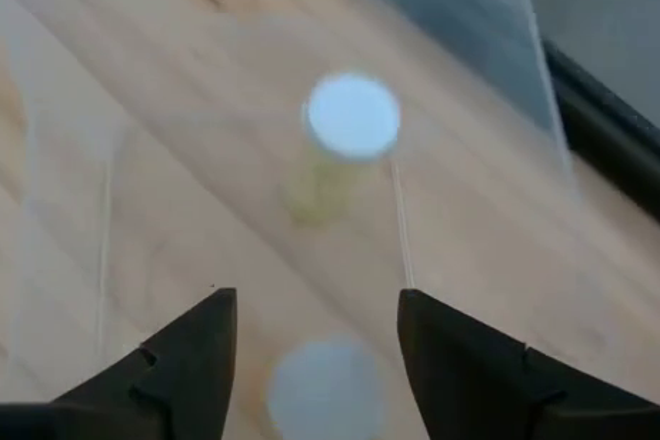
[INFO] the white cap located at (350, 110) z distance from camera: 126 millimeters
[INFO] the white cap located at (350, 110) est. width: 26 millimeters
